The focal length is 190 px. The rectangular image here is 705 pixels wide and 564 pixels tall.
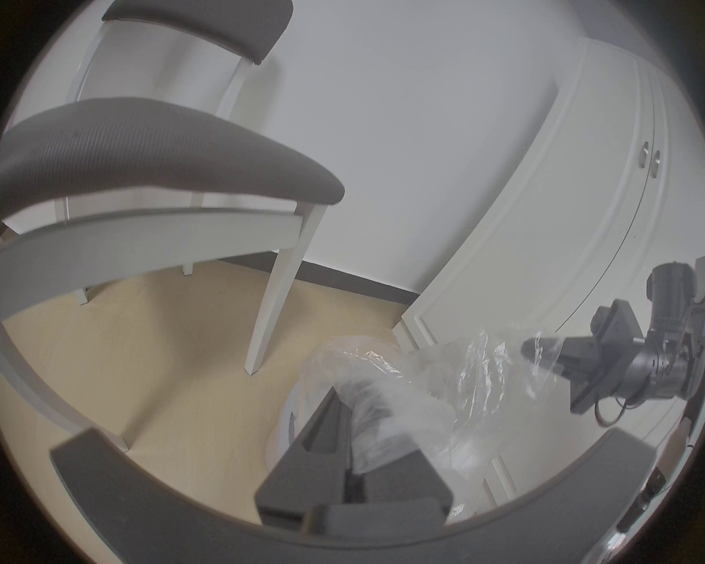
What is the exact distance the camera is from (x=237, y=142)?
0.09 m

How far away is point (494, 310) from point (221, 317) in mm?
760

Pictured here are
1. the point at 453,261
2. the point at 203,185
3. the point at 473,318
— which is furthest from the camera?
the point at 453,261

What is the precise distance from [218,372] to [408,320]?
2.103 feet

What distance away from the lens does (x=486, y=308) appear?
1.580ft

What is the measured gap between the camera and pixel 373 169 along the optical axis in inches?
22.28

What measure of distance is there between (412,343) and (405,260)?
1.270ft

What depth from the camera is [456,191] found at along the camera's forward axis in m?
0.69

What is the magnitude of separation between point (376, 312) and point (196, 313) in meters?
0.70

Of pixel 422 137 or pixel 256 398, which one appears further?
pixel 422 137

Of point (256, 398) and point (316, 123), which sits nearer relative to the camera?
point (256, 398)

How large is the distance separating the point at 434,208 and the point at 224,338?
2.828 ft

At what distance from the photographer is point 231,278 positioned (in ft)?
1.86

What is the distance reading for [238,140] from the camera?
3.53 inches

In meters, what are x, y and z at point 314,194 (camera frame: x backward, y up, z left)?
(-0.157, 0.078, 0.033)

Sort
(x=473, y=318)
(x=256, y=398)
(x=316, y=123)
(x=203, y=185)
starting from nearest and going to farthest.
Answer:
(x=203, y=185) → (x=256, y=398) → (x=316, y=123) → (x=473, y=318)

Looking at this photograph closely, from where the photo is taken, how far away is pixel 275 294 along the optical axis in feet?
0.87

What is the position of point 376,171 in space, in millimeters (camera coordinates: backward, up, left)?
(-571, 369, -79)

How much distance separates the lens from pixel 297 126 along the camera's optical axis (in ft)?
1.38

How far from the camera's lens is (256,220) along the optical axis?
14.9 cm

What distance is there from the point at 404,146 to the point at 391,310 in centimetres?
73.0

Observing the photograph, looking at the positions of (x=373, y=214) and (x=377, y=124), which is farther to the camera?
(x=373, y=214)

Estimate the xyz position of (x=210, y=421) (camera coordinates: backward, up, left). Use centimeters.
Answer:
(-25.9, -26.7, 27.4)
